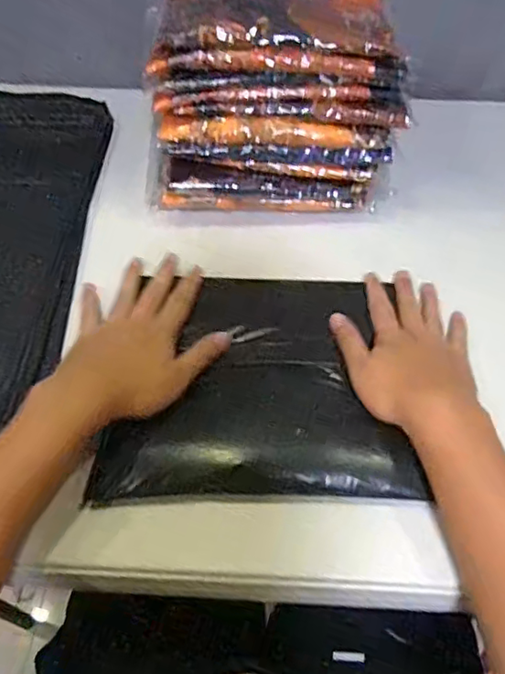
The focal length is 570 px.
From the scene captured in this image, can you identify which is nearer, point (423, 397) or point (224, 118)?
point (423, 397)

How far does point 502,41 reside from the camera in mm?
690

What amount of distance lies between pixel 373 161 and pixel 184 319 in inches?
9.94

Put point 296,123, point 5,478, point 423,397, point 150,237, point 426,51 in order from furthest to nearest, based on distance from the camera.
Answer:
point 426,51, point 150,237, point 296,123, point 423,397, point 5,478

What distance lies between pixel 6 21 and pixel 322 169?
1.410 feet

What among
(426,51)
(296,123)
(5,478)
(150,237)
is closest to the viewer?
(5,478)

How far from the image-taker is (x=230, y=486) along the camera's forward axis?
1.442 ft

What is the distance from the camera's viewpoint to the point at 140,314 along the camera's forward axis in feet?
1.655

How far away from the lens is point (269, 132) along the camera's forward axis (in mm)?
543

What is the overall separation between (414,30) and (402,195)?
224mm

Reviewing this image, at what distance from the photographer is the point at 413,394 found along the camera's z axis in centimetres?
42.8

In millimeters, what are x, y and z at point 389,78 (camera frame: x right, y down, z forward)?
(126, -239, 514)

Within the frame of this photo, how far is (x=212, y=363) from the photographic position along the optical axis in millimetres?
484

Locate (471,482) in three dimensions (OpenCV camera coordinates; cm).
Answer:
(15.2, 10.1, 39.2)

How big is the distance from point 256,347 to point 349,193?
0.698 ft

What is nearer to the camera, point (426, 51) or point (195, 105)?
point (195, 105)

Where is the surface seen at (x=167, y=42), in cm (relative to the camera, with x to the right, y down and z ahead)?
(-7.4, -25.9, 49.4)

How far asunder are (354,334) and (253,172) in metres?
0.208

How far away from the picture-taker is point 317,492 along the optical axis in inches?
16.89

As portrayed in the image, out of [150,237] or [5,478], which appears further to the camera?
[150,237]

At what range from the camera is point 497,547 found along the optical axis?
0.371 metres

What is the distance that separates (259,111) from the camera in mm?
530

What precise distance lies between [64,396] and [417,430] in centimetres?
25.8
